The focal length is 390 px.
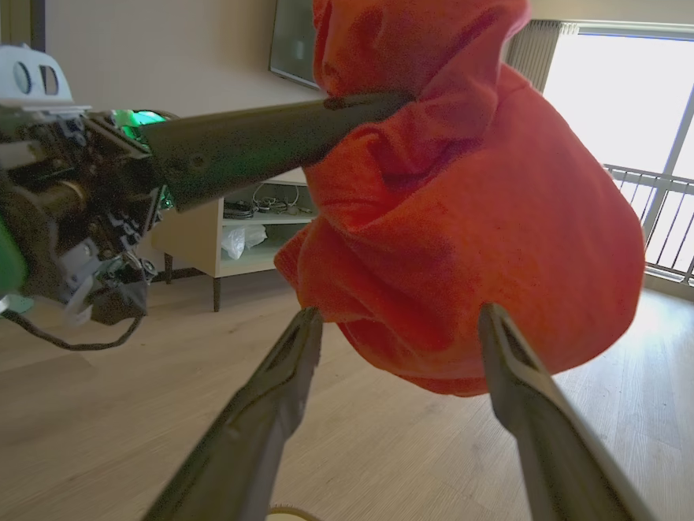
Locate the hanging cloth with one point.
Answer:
(476,230)

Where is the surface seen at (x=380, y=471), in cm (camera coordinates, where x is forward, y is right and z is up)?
(84.0, 7.4, -45.1)

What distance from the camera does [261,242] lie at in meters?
1.630

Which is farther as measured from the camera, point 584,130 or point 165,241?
point 584,130

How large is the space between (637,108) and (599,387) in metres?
2.753

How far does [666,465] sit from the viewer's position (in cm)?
95.0

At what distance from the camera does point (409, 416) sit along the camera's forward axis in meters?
1.030

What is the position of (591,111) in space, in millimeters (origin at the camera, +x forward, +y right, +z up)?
(3106, 2094, 1281)

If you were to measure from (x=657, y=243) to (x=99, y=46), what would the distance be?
374.5cm

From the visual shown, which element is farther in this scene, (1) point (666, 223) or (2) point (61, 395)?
(1) point (666, 223)

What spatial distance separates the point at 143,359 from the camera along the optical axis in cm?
112.9

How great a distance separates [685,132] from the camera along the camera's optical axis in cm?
270.4

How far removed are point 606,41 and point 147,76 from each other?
344.7cm

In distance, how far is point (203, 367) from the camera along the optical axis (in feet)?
3.691

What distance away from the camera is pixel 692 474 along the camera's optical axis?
3.036 feet

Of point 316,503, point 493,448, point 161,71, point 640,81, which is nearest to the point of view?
point 316,503

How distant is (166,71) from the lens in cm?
144.6

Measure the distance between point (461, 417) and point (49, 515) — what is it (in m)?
0.874
